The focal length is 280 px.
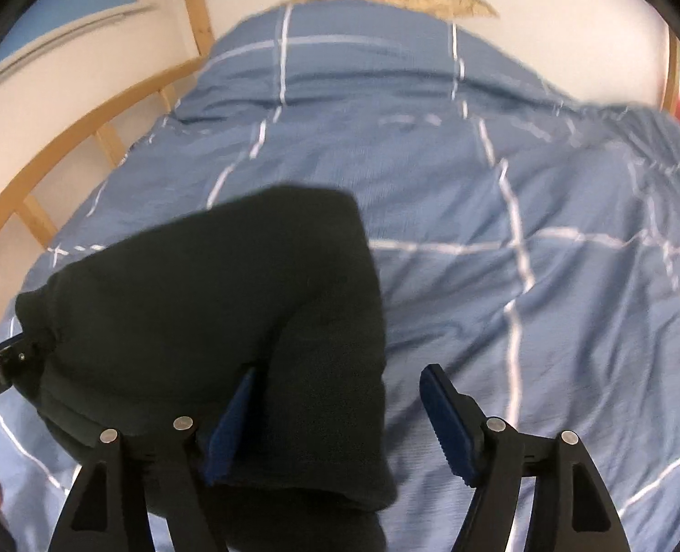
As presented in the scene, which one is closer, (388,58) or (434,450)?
(434,450)

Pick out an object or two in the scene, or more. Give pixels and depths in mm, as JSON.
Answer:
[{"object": "duvet", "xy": [517, 182], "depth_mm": 244}, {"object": "pants", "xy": [208, 318], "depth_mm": 114}]

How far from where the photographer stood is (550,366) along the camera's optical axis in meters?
0.16

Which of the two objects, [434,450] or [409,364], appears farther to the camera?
[409,364]

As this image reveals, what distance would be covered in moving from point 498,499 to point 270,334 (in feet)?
0.34

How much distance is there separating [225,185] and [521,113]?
527 millimetres

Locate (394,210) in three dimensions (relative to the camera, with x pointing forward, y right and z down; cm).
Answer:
(24.3, 4.8, -5.8)

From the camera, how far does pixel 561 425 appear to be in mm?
134

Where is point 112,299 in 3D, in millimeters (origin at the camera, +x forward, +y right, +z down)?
(110, -117, 10)

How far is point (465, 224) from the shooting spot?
23.1 cm

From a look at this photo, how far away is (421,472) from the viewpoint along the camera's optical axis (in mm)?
135

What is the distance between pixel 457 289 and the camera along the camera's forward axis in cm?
20.5

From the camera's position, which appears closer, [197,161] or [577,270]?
[577,270]

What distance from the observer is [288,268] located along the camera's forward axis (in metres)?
0.12

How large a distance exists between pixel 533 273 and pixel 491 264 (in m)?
0.04

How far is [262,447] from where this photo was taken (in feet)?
0.27

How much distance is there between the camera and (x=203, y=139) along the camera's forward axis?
1.281 ft

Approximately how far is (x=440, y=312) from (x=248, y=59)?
0.55 m
